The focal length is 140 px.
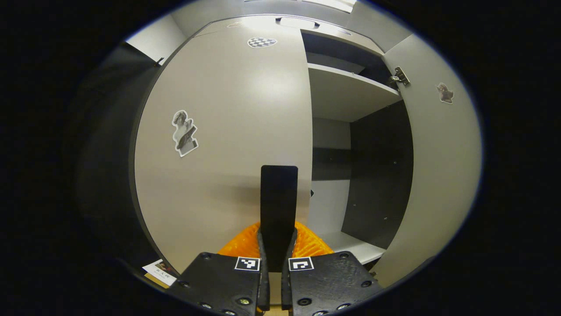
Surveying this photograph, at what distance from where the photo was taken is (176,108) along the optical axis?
5.20 inches

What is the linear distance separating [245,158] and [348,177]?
45.2 cm

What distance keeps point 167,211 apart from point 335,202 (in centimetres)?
50.9

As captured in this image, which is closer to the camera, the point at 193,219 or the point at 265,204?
the point at 265,204

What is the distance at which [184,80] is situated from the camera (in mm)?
133

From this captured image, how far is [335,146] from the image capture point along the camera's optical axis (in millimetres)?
472

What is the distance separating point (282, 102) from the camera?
14.4 cm

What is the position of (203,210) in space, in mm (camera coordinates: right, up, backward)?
(-88, -66, -135)

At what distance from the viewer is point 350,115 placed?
0.39 meters

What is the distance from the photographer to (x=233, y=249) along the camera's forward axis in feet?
0.26

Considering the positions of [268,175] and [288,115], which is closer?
[268,175]

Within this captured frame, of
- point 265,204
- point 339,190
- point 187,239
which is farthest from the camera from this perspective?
point 339,190

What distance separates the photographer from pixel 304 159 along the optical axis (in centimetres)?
14.5

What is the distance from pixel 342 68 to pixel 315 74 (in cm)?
24.7

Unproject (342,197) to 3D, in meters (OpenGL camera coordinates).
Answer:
(0.241, -0.161, -0.479)

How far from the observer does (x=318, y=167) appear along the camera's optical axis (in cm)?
47.0

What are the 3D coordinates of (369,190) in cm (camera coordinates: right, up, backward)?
(27.3, -10.5, -35.3)

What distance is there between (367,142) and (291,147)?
352mm

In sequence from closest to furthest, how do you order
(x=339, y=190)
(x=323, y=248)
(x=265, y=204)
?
(x=323, y=248) → (x=265, y=204) → (x=339, y=190)

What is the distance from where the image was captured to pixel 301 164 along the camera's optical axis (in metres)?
0.14

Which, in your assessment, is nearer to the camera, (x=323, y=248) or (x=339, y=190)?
(x=323, y=248)

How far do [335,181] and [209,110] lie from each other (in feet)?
1.53

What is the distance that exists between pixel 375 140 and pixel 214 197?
0.41 metres
